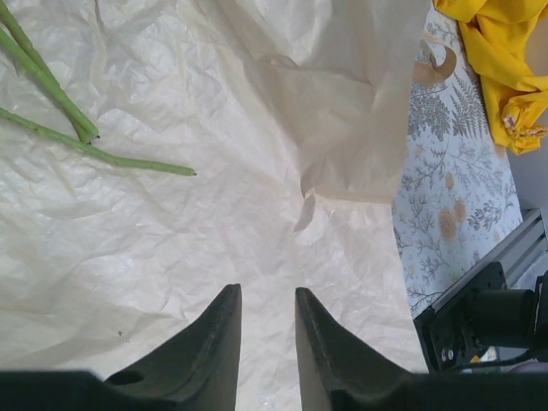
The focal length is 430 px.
The paper at pixel (42,257) is positioned to the gripper's left.
Along where the gripper points, the separation between its tips and the paper at pixel (42,257) is 0.045 metres.
